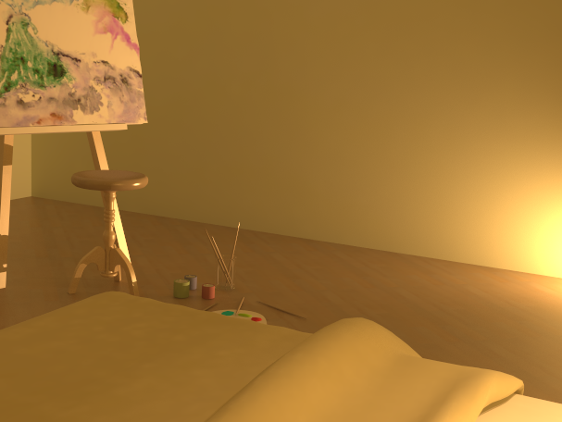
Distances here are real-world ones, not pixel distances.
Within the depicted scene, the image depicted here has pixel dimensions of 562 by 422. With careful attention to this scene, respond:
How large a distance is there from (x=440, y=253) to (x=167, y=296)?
1796 millimetres

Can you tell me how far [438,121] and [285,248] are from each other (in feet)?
3.77

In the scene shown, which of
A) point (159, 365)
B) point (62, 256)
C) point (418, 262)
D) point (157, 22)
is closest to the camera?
point (159, 365)

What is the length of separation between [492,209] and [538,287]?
55 centimetres

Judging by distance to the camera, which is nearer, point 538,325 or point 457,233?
point 538,325

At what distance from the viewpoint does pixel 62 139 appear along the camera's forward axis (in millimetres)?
5950

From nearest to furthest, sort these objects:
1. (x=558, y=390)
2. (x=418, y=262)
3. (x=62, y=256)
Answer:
(x=558, y=390), (x=62, y=256), (x=418, y=262)

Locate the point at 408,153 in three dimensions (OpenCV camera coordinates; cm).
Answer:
(74, -34, 483)

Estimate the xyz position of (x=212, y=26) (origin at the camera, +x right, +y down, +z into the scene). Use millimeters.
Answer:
(-443, -1191, 5275)

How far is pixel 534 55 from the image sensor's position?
4452mm

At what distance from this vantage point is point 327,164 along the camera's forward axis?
5.06 metres

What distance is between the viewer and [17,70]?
3800 mm

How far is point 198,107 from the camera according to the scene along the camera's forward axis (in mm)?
5407

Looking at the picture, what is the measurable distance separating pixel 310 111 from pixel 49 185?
220 cm

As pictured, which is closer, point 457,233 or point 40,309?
point 40,309

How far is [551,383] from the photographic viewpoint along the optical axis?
3.01m

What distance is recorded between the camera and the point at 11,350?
1845mm

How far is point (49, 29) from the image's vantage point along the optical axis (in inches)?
155

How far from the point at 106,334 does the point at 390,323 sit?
6.06 feet

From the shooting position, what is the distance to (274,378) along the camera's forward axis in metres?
1.60

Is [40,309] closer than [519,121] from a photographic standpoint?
Yes

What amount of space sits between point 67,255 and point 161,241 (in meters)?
0.66

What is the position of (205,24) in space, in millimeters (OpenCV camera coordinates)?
(-493, -1209, 5299)
